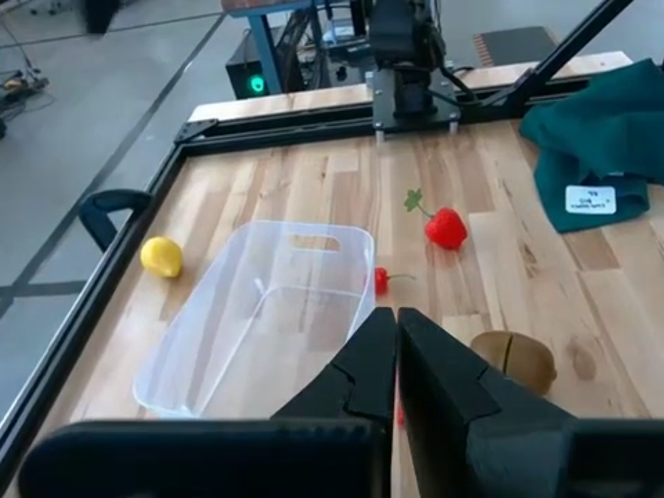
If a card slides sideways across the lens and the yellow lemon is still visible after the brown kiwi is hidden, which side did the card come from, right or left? right
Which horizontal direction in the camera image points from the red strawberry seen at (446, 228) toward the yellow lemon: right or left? left
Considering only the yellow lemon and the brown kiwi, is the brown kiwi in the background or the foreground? the foreground
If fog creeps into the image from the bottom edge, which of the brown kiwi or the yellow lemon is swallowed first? the brown kiwi
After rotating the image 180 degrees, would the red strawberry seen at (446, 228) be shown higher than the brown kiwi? no
